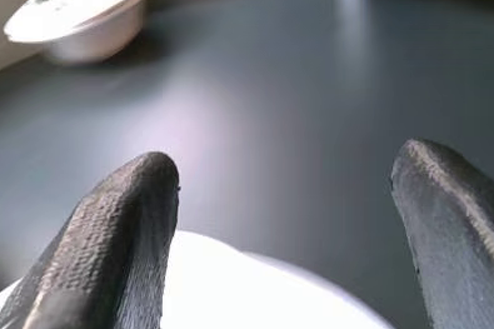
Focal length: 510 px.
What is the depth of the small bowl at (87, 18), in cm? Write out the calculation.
Real span ~ 12.9 cm
Opposite edges: (10, 39), (144, 3)
Span in the image = sqrt((144 - 10)**2 + (39 - 3)**2) = 139 px
Distance = focal length * real span / span in the image = 510 * 12.9 / 139 = 47.3 cm
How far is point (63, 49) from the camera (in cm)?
46.7
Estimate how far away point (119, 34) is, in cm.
47.1
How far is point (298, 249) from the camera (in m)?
0.245
